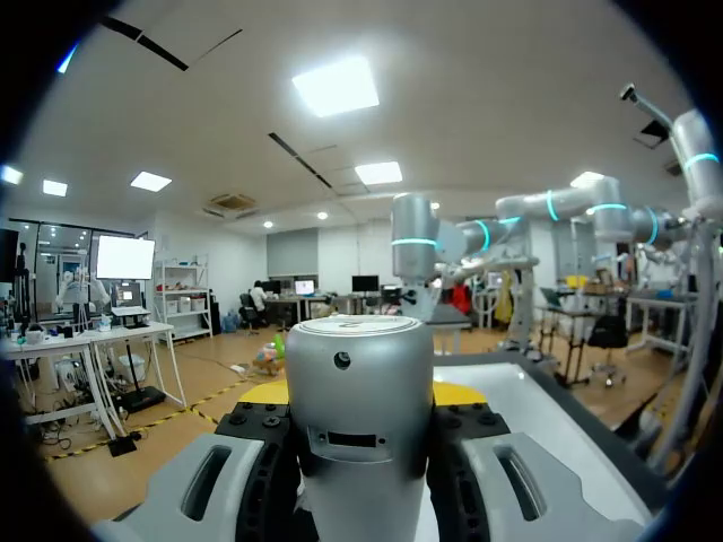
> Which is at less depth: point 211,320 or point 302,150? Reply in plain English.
The closer one is point 302,150.
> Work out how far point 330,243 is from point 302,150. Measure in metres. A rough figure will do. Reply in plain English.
The distance is about 2.9 m.
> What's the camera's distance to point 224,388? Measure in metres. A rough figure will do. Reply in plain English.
Point 224,388 sits about 1.9 m away.
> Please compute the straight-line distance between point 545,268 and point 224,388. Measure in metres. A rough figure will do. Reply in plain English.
Looks like 6.1 m.
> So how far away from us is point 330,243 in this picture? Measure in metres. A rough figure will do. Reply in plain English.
Somewhere near 5.3 m.
